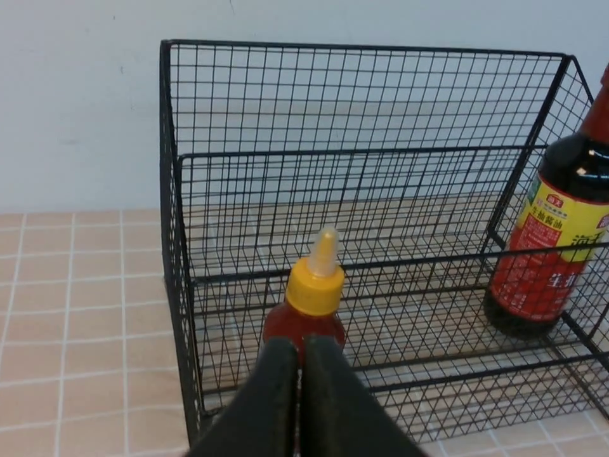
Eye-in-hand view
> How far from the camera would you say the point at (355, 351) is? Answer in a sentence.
The point at (355, 351) is at a depth of 52 cm.
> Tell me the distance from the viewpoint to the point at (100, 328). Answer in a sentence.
The point at (100, 328) appears at a camera distance of 50 cm.
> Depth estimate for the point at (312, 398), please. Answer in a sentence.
The estimated depth of the point at (312, 398) from the camera is 9 cm.
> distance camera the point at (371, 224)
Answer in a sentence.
The point at (371, 224) appears at a camera distance of 69 cm.
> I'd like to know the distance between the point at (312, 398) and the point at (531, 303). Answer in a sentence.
distance from the point at (312, 398) to the point at (531, 303) is roughly 44 cm
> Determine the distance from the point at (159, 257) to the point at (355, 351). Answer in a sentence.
A string stretched from the point at (159, 257) to the point at (355, 351) would measure 22 cm.
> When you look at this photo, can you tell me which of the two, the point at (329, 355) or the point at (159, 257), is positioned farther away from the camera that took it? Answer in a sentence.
From the camera's viewpoint, the farther of the point at (329, 355) and the point at (159, 257) is the point at (159, 257).
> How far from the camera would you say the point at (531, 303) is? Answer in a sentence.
Relative to the camera, the point at (531, 303) sits at a depth of 49 cm.
